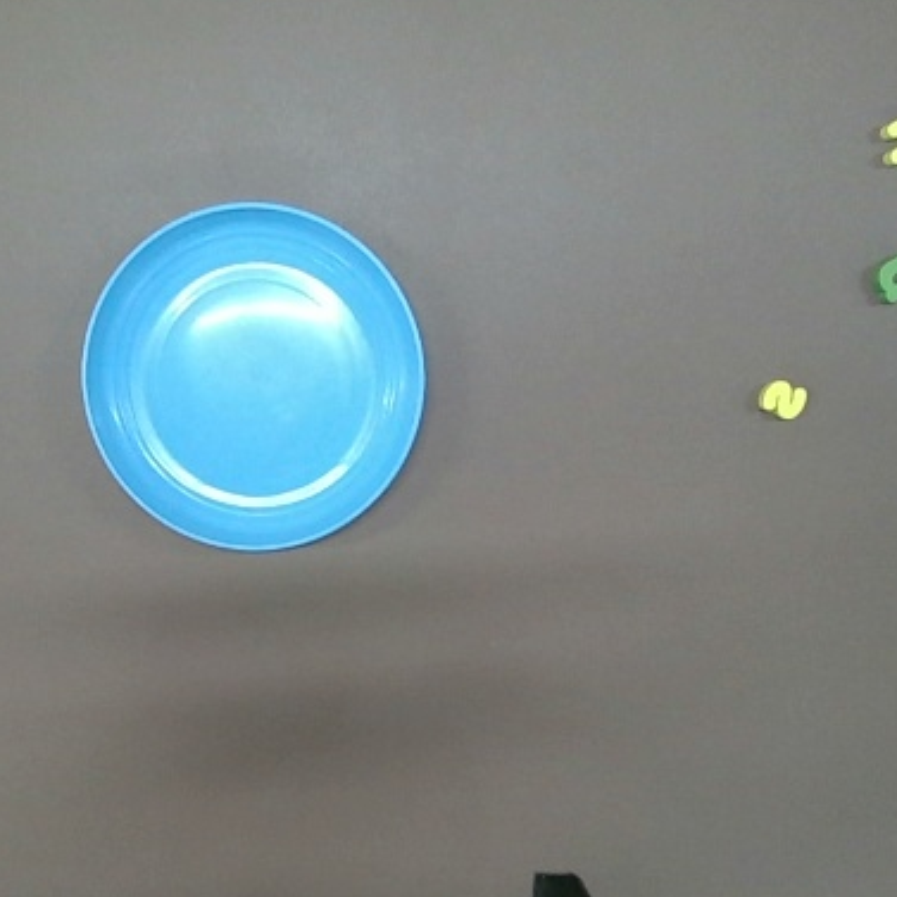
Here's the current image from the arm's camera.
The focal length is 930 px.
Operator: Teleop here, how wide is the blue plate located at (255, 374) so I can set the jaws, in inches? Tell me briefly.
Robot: Close to 7.8 inches.
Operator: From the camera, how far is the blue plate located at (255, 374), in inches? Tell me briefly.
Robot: Close to 21.5 inches.
